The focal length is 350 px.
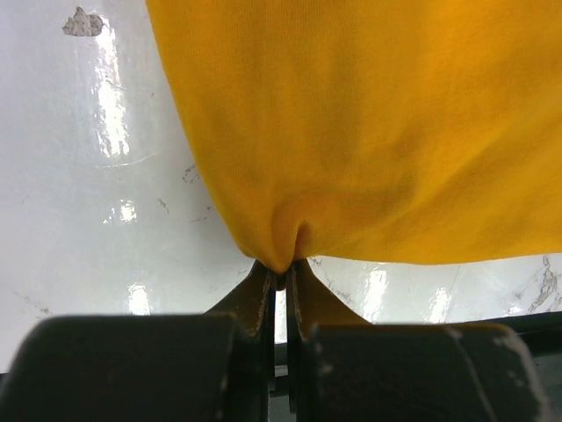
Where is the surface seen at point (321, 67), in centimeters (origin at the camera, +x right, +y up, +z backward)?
(1.2, 4.9, -11.5)

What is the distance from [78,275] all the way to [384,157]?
0.129m

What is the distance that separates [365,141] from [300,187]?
3.0cm

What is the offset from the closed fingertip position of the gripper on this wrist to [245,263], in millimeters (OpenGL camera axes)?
(-16, -4, -2)

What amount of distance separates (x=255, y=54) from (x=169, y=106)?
1.33 inches

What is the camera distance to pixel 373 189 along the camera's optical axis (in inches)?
5.43

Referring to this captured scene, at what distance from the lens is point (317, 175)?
0.133 meters

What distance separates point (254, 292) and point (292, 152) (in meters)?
0.057

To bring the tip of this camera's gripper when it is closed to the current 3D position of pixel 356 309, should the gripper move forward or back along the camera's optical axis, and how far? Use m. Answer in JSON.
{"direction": "forward", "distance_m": 0.030}

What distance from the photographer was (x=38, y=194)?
0.390 ft

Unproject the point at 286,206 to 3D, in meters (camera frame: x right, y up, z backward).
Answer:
(0.000, 0.002, -0.137)

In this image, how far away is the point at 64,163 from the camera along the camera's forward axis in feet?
0.382

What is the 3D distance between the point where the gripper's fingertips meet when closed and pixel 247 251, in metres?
0.017

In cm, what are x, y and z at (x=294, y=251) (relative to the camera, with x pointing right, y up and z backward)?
(0.3, -1.6, -13.7)

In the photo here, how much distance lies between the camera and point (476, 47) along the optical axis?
0.400 feet

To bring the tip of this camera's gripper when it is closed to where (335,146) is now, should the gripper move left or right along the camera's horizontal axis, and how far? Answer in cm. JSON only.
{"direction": "right", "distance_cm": 2.0}

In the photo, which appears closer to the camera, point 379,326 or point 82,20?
point 379,326

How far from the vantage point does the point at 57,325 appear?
0.034m

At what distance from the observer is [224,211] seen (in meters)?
0.133

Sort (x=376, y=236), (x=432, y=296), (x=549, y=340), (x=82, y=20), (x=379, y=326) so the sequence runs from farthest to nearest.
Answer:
(x=549, y=340) → (x=432, y=296) → (x=376, y=236) → (x=82, y=20) → (x=379, y=326)

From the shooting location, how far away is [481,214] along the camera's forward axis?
15.3 cm

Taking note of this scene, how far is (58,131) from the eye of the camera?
0.112m

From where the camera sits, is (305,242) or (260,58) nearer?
(260,58)

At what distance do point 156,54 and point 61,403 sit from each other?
0.106 meters

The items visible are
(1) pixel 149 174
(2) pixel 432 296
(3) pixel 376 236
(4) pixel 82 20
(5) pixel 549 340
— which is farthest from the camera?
(5) pixel 549 340

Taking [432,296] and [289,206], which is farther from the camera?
[432,296]

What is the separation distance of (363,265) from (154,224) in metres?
0.098
